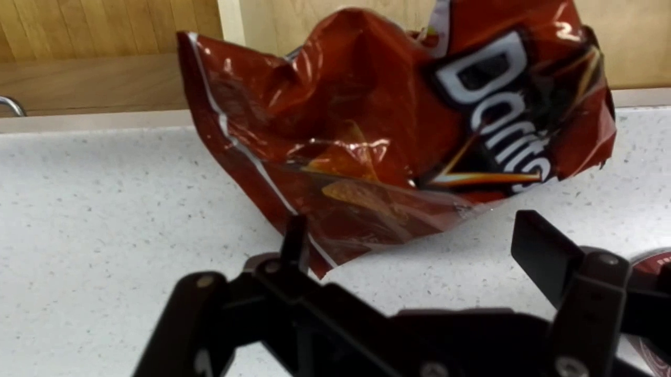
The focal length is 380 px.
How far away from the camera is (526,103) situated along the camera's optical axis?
0.117m

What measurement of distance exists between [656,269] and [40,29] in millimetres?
1316

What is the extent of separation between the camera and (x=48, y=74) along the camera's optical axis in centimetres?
67.6

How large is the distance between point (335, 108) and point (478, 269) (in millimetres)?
131

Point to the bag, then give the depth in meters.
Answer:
(367, 131), 0.130 meters

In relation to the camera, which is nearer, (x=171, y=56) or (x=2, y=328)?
(x=2, y=328)

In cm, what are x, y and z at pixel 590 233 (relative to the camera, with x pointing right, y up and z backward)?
(12.7, -2.5, -19.4)

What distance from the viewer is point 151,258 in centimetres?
21.7

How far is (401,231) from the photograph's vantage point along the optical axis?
15.6cm

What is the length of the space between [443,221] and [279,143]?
0.068 m

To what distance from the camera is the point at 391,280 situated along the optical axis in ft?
0.699

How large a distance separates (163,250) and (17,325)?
0.126 meters

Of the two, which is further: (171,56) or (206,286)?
(171,56)

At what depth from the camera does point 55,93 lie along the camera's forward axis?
1.551 feet

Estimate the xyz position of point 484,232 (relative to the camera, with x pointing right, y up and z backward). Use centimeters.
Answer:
(7.5, -2.5, -19.7)

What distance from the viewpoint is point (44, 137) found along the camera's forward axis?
0.190 m

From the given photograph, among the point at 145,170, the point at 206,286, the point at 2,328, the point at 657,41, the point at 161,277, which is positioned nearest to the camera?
the point at 206,286

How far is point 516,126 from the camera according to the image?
0.122m
